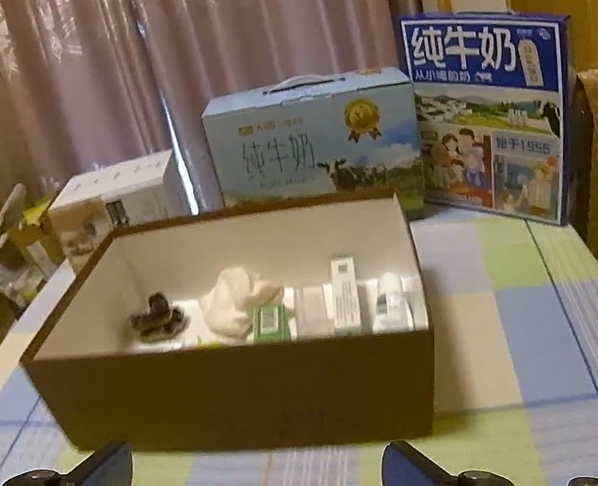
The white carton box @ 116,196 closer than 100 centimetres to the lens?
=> Yes.
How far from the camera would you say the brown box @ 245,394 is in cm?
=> Depth: 37.7 centimetres.
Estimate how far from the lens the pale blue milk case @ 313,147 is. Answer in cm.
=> That's 66.4 centimetres.
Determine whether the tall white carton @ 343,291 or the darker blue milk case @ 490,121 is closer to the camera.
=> The tall white carton, I think.
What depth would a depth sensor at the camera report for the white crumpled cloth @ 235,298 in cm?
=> Roughly 55.4 centimetres.
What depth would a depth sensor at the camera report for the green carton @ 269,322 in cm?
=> Around 47.6 centimetres.
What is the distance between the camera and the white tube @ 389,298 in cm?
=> It's 53.2 centimetres away.
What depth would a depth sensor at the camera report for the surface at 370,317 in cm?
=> About 55.1 centimetres.
